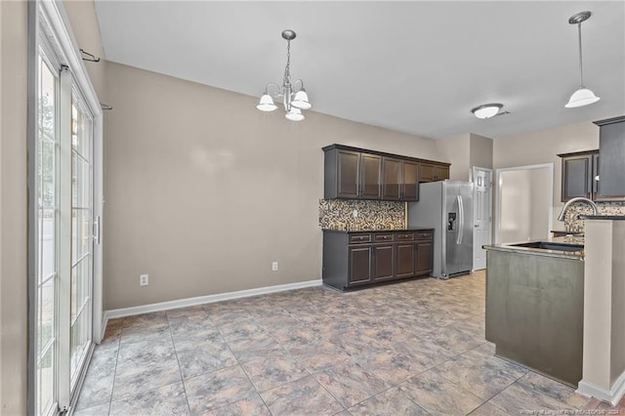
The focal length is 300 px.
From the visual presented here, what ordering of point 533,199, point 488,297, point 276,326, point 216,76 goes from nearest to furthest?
point 488,297, point 276,326, point 216,76, point 533,199

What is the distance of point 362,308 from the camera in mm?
3643

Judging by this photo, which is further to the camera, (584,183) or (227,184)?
(584,183)

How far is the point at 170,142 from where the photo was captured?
3.57 m

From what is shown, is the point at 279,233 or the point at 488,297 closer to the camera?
the point at 488,297

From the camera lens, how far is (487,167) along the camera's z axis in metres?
6.26

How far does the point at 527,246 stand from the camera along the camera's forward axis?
9.14 ft

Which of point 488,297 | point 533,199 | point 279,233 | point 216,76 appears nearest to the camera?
point 488,297

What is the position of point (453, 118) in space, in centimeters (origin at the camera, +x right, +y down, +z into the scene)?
(240, -152, 510)

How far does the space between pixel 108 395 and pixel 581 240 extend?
433 centimetres

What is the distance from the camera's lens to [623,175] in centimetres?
315

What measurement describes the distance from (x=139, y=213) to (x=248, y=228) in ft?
4.34

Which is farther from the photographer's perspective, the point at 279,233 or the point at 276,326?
the point at 279,233

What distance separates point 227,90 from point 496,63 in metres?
3.20

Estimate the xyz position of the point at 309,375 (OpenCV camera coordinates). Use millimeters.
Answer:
(-25, 1208, 2158)

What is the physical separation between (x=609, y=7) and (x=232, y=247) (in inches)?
170

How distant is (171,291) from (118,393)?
170 centimetres

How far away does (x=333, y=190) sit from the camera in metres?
4.65

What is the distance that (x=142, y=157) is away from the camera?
134 inches

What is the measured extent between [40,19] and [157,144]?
2347 millimetres

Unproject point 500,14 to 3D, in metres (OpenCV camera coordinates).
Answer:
(1.53, -1.58, 2.44)

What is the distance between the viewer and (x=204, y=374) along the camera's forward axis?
85.4 inches

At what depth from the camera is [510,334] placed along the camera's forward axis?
7.84 feet
